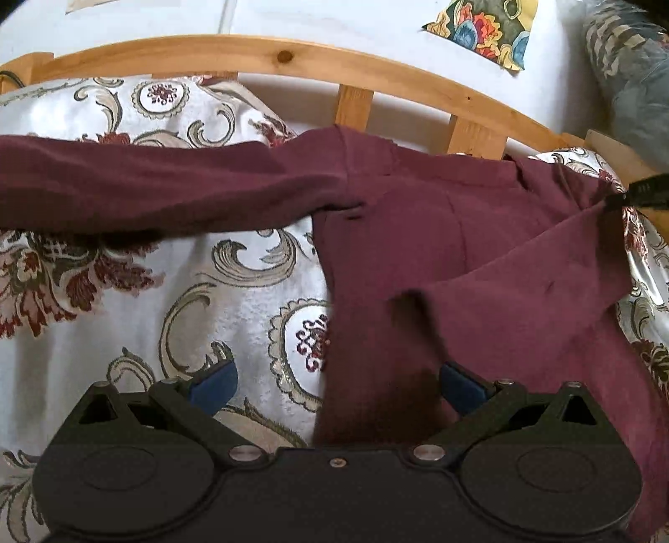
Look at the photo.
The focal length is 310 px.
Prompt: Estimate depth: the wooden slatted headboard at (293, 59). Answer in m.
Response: It's roughly 0.321 m from the lens.

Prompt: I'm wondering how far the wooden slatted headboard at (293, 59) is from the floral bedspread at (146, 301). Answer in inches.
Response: Around 13.6 in.

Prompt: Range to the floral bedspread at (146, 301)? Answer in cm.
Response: Somewhere near 16.1 cm.

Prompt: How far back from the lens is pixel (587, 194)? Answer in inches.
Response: It's roughly 13.0 in from the lens.

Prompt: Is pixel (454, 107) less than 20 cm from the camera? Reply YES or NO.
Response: NO

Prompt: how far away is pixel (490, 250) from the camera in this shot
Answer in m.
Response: The camera is 0.256 m from pixel (490, 250).

